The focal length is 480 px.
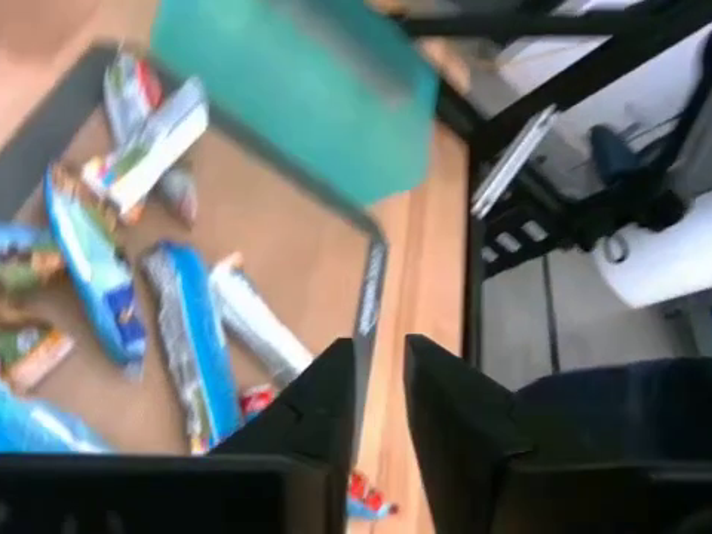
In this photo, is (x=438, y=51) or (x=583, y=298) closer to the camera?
(x=438, y=51)

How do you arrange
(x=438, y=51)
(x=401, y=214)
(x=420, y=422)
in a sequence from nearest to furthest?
1. (x=420, y=422)
2. (x=401, y=214)
3. (x=438, y=51)

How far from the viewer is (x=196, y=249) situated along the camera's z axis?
0.326 m

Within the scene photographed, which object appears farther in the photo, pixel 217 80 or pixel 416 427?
pixel 217 80

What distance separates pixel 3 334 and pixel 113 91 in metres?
0.177

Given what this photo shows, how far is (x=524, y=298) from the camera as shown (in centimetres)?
258.6

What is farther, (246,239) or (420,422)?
(246,239)

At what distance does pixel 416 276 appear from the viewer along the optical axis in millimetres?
484

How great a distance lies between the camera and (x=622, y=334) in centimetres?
327.0

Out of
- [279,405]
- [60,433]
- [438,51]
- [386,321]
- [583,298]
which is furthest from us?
[583,298]

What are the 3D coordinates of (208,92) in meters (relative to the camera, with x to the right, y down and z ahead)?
(-0.121, -0.143, 0.385)

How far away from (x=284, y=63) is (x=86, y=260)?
1.009 ft

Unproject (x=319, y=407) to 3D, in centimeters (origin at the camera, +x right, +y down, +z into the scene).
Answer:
(-0.5, 2.0, 6.9)

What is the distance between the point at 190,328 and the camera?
0.278 meters

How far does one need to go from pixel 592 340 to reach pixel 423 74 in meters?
2.836

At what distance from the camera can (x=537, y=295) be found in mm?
2704

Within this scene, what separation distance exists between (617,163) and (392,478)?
62.3cm

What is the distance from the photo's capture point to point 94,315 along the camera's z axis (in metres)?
0.242

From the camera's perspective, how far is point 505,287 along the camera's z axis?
2.494 metres

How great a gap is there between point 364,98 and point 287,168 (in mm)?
170

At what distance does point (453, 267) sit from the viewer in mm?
537

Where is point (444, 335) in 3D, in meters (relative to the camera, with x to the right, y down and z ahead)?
(0.086, 0.068, 0.479)
